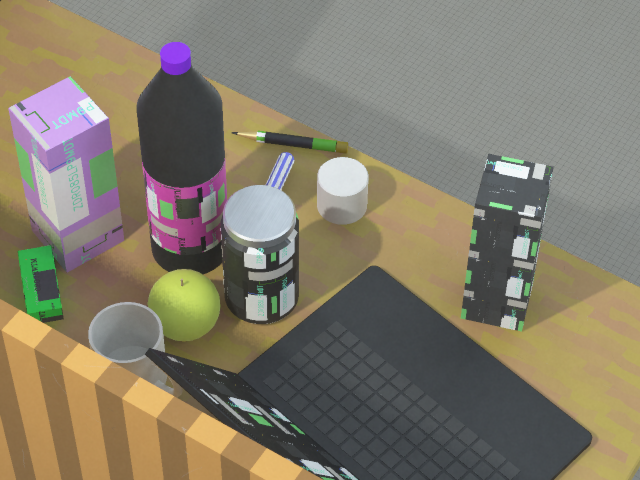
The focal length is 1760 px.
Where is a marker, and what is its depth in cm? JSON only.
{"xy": [296, 141], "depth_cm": 206.5}
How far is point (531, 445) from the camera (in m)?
1.813
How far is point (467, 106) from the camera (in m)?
3.362
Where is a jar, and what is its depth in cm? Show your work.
Location: (260, 254)
Opposite edges: (222, 254), (298, 254)
Span in the image = 298 - 222 = 76 px
Real span ~ 8.0 cm
Distance = focal length * real span / span in the image = 1760 * 8.0 / 76 = 185.3 cm
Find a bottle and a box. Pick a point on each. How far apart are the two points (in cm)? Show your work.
Bottle: pixel (183, 163), depth ~ 180.4 cm
Box: pixel (505, 241), depth ~ 180.1 cm
Difference across the image ~ 33.9 cm
Depth difference = 180.4 - 180.1 = 0.3 cm
Straight-line distance = sqrt(difference across the image**2 + depth difference**2) = sqrt(33.9**2 + 0.3**2) = 33.9 cm
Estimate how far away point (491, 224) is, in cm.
178.6
